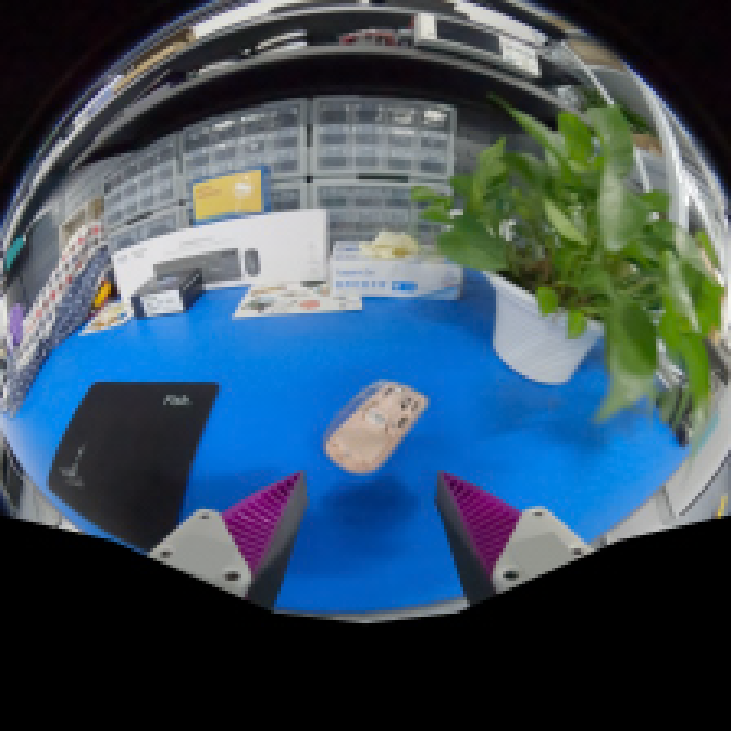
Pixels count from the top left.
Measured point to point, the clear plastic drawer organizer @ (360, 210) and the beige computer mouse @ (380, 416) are 443 mm apart.
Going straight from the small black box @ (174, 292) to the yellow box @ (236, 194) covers 210 mm.
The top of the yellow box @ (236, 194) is 222 mm above the table.
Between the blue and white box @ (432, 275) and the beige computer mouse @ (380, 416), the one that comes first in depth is the beige computer mouse.
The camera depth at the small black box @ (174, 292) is 419 mm.
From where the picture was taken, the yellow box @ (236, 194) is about 408 mm away.
